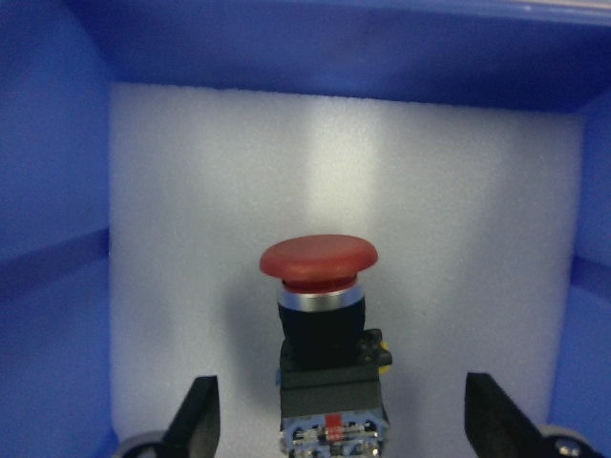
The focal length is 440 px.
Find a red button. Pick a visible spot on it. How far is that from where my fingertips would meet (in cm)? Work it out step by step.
Where the fingertips would meet: pixel (340, 388), depth ≈ 16.0 cm
Red button: pixel (312, 262), depth ≈ 14.1 cm
Forward = object depth - fingertip depth = 14.1 - 16.0 = -1.9 cm
Right of the fingertips ≈ -1.0 cm
Down from the fingertips ≈ -4.7 cm
Total distance = √(forward² + right² + down²) = √((-1.9)² + (-1.0)² + (-4.7)²) = 5.2 cm
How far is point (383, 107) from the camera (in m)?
0.166
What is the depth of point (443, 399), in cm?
18.0
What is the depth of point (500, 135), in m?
0.167
